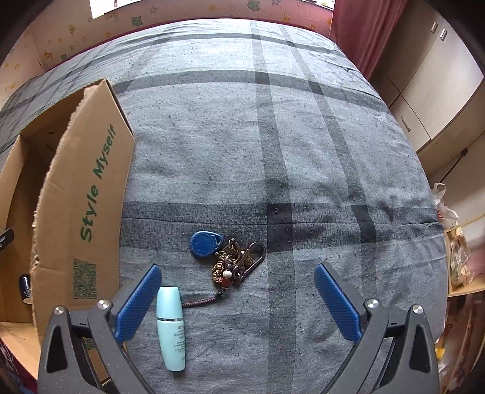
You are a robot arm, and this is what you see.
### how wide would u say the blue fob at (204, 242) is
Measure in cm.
~3.0 cm.

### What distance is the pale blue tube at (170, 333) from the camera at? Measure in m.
~0.132 m.

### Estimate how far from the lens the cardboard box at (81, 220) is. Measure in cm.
~11.2 cm.

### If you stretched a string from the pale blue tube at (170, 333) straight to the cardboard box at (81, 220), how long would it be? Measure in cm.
~12.3 cm.

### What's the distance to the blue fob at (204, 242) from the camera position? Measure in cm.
~18.1 cm.

